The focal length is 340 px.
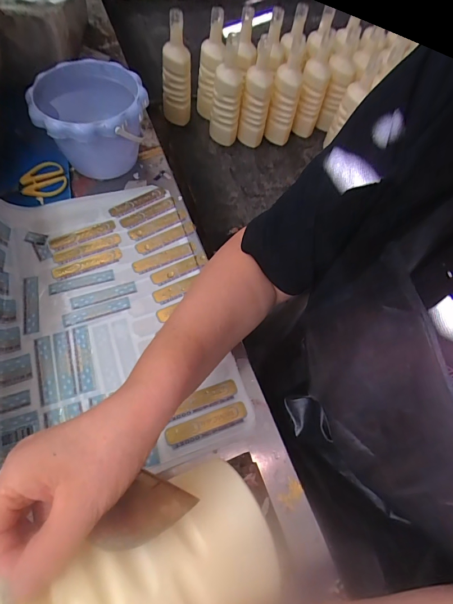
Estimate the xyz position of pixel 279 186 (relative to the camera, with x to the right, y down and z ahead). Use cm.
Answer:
(14.5, -31.6, 94.3)

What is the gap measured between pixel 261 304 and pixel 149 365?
14.5 centimetres

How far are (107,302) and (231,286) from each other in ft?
0.660

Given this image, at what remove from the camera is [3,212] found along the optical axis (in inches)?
18.50

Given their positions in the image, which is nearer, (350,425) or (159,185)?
(350,425)

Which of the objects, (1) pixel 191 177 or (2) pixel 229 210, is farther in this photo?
(1) pixel 191 177

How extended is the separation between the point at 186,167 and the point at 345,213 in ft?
2.575

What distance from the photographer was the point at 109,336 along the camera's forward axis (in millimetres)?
425

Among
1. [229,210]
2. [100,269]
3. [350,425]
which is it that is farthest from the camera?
[229,210]

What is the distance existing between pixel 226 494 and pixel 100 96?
56.1cm

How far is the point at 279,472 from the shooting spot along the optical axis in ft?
1.240

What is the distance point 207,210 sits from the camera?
851mm

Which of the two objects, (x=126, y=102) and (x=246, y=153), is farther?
(x=246, y=153)

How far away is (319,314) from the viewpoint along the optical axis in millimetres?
324

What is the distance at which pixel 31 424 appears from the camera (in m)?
0.376

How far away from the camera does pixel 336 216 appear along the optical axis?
0.286 m

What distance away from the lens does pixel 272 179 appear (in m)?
0.955

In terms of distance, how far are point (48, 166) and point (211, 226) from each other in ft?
1.266

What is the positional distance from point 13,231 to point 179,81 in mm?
708

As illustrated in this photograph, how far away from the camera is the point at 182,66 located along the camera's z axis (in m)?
0.925

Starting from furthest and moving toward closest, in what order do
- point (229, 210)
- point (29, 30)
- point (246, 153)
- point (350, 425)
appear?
point (246, 153) → point (229, 210) → point (29, 30) → point (350, 425)

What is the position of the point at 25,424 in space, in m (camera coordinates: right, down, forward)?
(-0.219, 0.134, 0.375)

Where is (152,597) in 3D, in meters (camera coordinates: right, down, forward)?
(-0.045, 0.178, 0.208)
